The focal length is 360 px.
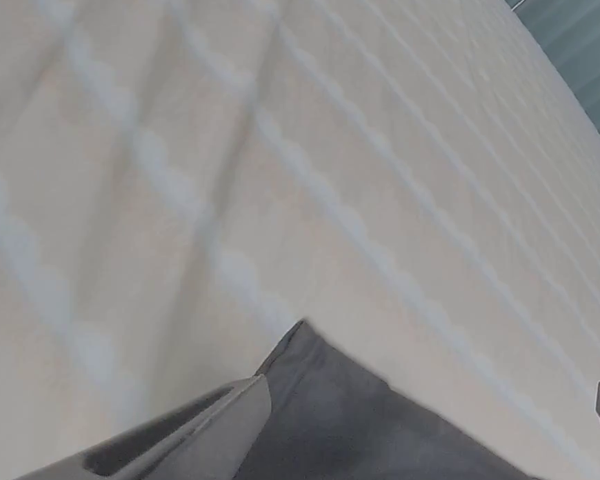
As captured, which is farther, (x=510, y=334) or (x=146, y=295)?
(x=510, y=334)

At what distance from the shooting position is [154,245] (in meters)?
0.175

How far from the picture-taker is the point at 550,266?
1.101 feet

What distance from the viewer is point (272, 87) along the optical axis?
0.804 ft

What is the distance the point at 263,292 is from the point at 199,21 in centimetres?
19.1

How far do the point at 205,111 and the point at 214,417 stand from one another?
0.178 m

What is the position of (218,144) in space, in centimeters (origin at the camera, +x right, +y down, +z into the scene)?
(-4.8, -5.4, 21.0)

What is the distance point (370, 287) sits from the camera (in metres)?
0.221

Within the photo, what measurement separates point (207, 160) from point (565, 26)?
1.429 metres

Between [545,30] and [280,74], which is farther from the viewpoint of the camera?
[545,30]

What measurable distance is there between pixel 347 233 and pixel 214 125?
10.4 centimetres

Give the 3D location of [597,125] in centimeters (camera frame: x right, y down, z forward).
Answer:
(112.7, -45.4, 102.1)

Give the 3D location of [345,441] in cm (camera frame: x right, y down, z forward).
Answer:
(1.7, 10.1, 16.9)

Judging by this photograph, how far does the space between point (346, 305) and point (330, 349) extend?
0.030 meters

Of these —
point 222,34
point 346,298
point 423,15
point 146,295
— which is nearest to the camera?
point 146,295

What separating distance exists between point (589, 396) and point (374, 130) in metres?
0.353

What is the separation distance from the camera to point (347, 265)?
0.220 m

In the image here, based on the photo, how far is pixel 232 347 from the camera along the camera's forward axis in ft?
0.570

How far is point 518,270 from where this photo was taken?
303 mm

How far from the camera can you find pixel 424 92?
1.127 feet

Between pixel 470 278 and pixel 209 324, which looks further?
pixel 470 278

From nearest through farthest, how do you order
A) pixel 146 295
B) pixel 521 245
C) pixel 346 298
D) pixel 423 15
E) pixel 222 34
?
pixel 146 295 → pixel 346 298 → pixel 222 34 → pixel 521 245 → pixel 423 15

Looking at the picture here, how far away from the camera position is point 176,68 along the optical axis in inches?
8.44
